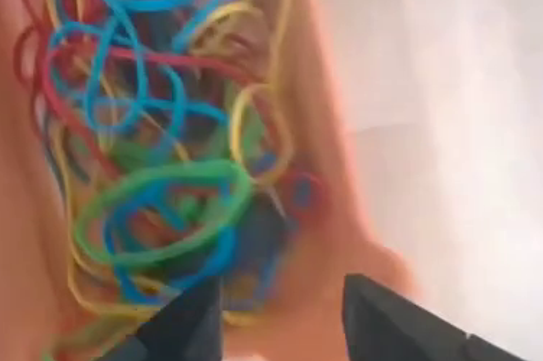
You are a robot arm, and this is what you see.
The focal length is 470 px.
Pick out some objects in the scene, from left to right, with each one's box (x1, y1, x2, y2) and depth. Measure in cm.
red rubber band: [43, 36, 276, 136]; 19.8 cm
green rubber band: [72, 160, 254, 267]; 18.7 cm
blue rubber band: [82, 6, 149, 133]; 19.8 cm
blue rubber band: [103, 182, 237, 305]; 19.1 cm
green rubber band: [110, 139, 149, 172]; 19.6 cm
blue rubber band: [149, 183, 188, 232]; 19.3 cm
green rubber band: [176, 195, 205, 224]; 19.2 cm
green rubber band: [205, 85, 266, 159]; 19.5 cm
blue rubber band: [221, 254, 280, 312]; 19.8 cm
red rubber band: [277, 170, 328, 222]; 20.0 cm
blue rubber band: [292, 179, 313, 208]; 20.1 cm

